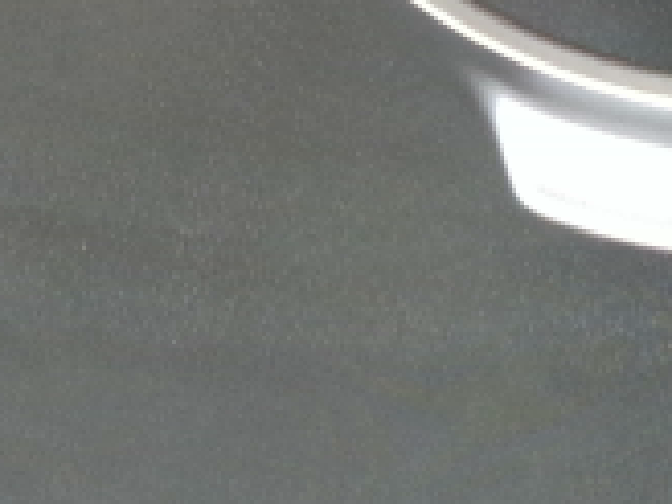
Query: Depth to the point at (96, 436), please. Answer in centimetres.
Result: About 36.3 centimetres.
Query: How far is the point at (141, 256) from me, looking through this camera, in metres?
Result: Its depth is about 0.389 metres.
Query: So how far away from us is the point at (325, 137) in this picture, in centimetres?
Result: Maybe 40.0 centimetres.
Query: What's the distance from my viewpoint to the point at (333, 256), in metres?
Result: That's 0.379 metres.
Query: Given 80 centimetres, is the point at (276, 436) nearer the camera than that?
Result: Yes
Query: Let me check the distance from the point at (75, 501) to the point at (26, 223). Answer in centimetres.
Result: Straight line: 9.5 centimetres.
